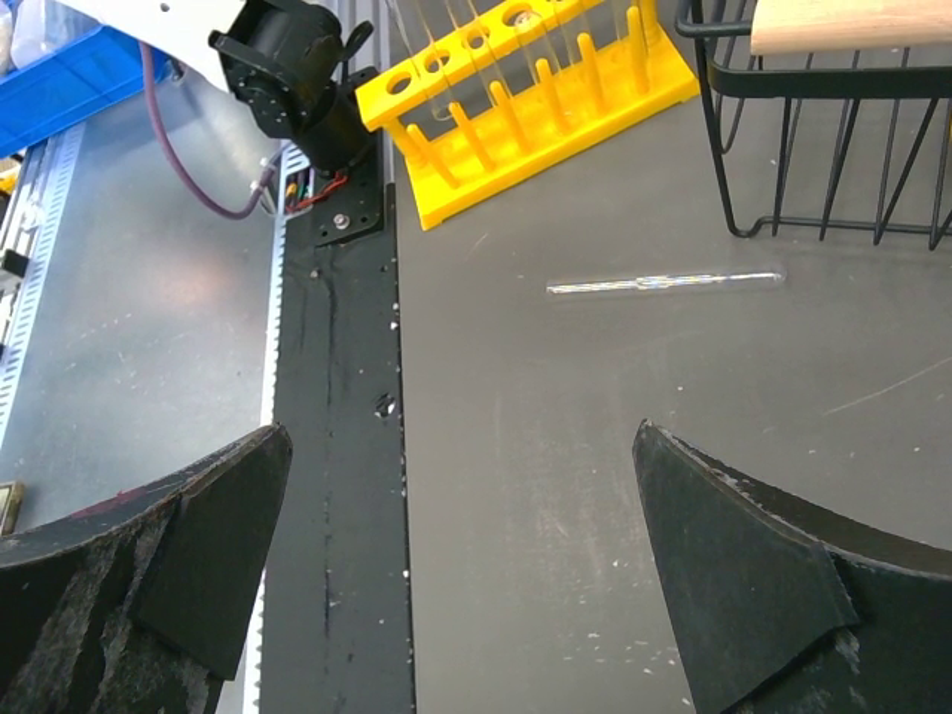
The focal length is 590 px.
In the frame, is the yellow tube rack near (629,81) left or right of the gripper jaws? Right
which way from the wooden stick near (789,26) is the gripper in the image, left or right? Left
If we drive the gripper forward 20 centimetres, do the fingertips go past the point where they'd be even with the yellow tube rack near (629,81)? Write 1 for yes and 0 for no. 0
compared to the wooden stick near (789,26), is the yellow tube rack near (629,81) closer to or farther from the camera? Farther
